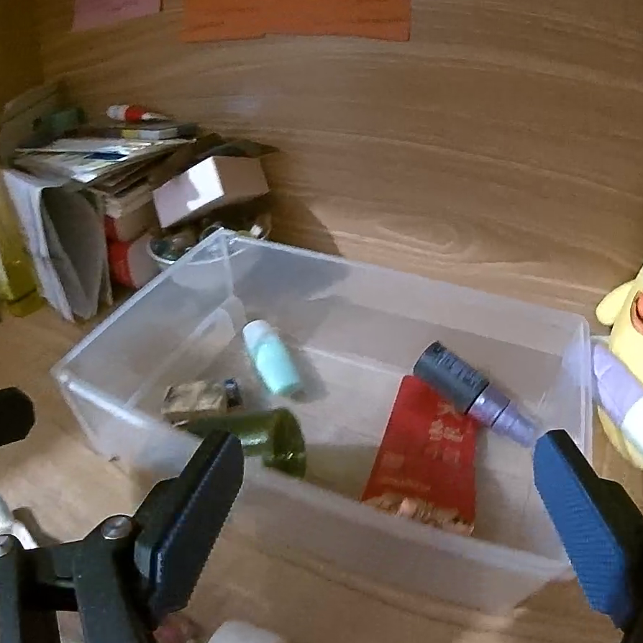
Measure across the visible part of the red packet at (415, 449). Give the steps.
Actual span ~ 5.6 cm
Edge pixels: (382, 438), (474, 470)
Apparent span = sqrt((474 - 382)**2 + (470 - 438)**2) = 97 px
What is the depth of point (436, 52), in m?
0.27
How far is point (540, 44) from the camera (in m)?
0.24
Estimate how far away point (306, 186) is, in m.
0.37
